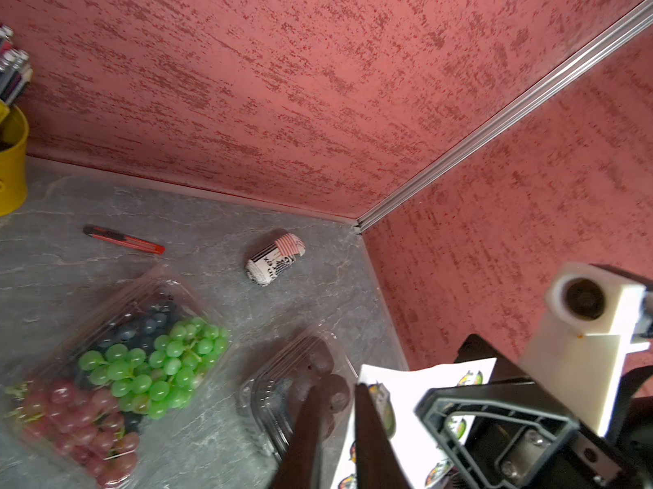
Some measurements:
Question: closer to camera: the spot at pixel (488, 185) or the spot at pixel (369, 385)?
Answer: The spot at pixel (369, 385).

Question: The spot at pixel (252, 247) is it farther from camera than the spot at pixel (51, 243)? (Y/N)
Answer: Y.

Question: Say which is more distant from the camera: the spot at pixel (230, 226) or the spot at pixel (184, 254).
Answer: The spot at pixel (230, 226).

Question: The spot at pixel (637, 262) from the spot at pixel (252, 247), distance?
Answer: 769 millimetres.

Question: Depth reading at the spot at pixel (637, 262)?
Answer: 509 millimetres.

